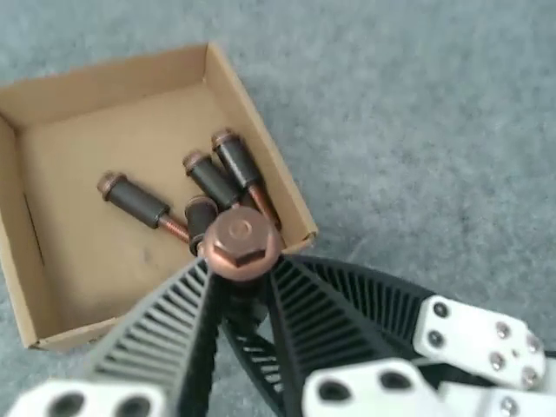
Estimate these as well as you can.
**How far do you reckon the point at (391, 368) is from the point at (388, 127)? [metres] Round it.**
Roughly 0.25 m.

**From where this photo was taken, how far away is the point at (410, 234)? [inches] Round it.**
Roughly 10 in.

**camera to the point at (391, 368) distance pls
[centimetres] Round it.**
Roughly 8 cm.

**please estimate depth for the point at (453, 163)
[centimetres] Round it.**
Roughly 29 cm.

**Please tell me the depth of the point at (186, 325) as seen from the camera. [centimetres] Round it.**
Roughly 9 cm.

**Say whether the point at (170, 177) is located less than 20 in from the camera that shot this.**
Yes.

